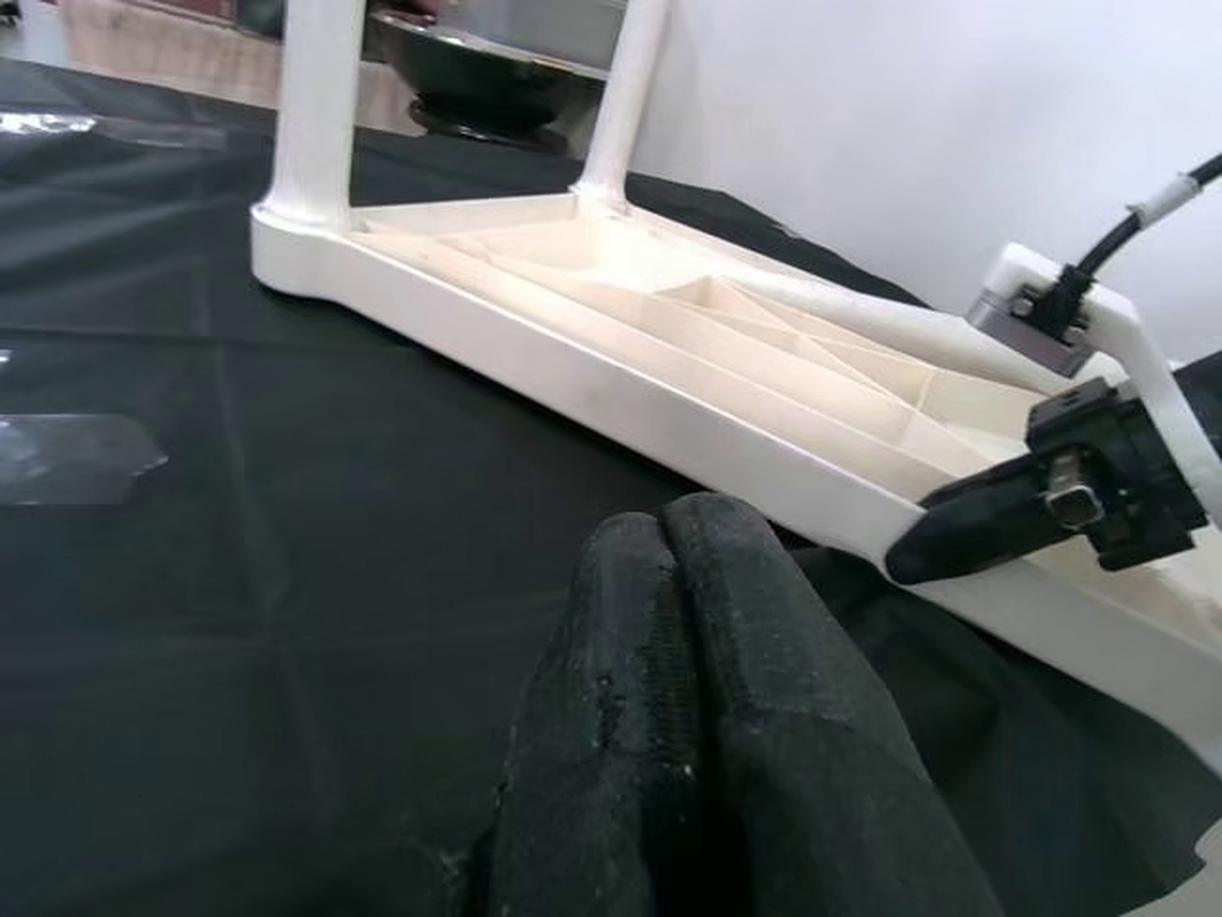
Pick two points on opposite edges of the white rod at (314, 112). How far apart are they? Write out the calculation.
Physical size ≈ 3.1 cm
Edge pixels: (281, 110), (353, 115)
Size in the image = √((353 - 281)² + (115 - 110)²) = 72 px
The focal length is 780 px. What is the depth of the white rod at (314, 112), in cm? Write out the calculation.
Depth = focal length · physical size / size in the image = 780 · 3.1 / 72 = 33.6 cm
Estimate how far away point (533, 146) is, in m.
1.098
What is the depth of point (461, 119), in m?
1.038
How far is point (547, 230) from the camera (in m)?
0.532
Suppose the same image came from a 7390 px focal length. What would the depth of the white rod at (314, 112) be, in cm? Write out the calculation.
Depth = focal length · physical size / size in the image = 7390 · 3.1 / 72 = 318.2 cm
